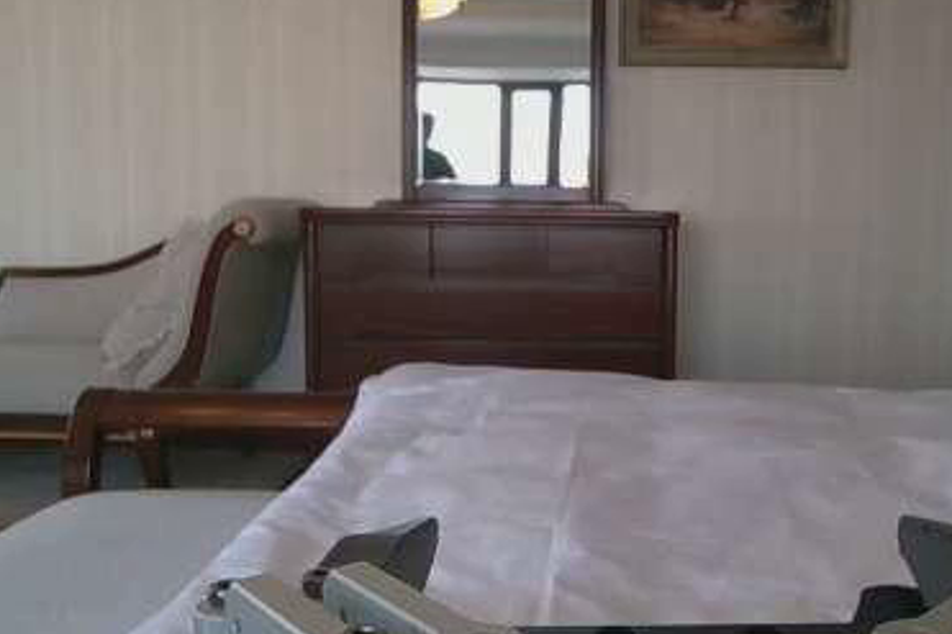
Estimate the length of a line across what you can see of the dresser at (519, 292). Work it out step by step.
True size ≈ 113.6 cm
Edges: (305, 299), (677, 288)
Apparent size = √((677 - 305)² + (299 - 288)²) = 372 px
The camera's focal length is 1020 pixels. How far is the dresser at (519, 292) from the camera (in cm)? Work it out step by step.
Distance from the camera = focal length · true size / apparent size = 1020 · 113.6 / 372 = 311.5 cm
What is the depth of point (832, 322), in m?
3.608
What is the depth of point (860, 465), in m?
1.101
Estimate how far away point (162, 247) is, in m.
3.494
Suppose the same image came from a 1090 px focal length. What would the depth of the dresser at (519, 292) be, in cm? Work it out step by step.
Distance from the camera = focal length · true size / apparent size = 1090 · 113.6 / 372 = 332.9 cm
